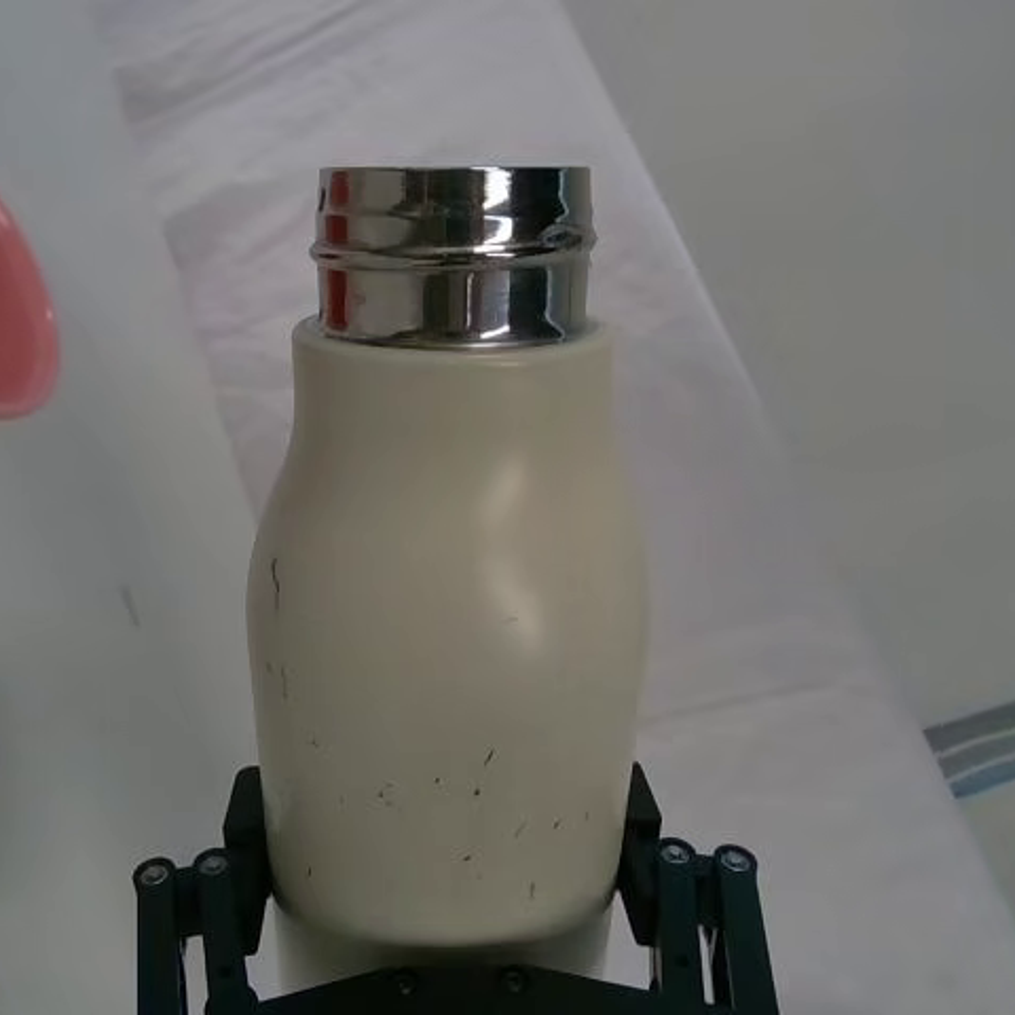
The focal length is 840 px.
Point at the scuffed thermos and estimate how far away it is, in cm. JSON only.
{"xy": [447, 646], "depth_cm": 11.5}
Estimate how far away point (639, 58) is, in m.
0.764
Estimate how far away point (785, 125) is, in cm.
72.1
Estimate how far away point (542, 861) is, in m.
0.133
